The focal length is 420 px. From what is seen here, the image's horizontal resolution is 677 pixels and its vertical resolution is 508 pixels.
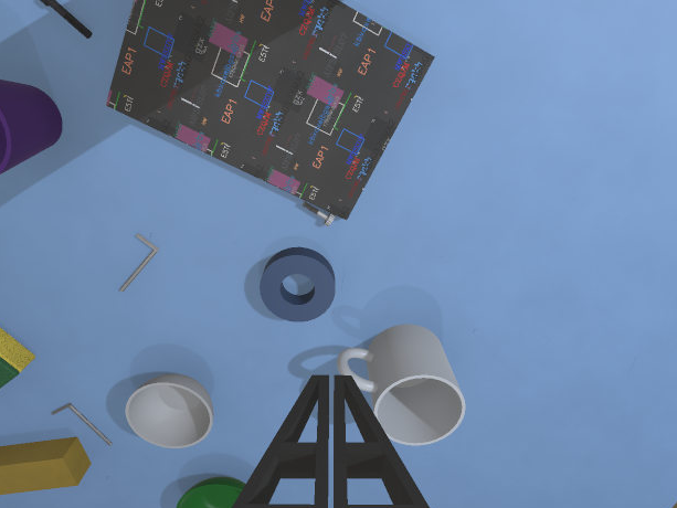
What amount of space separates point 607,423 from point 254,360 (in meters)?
0.407

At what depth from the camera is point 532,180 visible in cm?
36.7

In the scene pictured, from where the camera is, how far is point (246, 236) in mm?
381

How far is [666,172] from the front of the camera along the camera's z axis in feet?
1.205

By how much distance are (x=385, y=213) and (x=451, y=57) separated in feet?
0.439

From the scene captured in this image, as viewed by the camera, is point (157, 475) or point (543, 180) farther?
point (157, 475)

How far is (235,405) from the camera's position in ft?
1.502

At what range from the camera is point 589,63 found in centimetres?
33.1

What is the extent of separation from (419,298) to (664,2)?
0.299 m

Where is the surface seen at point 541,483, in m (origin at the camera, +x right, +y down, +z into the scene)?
(0.250, 0.283, 0.517)

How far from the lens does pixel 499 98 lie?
0.340 meters

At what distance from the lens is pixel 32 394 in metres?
0.445

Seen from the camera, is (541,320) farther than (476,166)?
Yes

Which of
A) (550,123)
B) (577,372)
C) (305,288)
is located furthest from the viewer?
(577,372)

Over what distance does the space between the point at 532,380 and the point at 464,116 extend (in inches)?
11.52

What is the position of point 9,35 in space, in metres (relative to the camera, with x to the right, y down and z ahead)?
(-0.248, -0.165, 0.313)

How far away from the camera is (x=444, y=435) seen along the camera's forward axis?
37.7cm
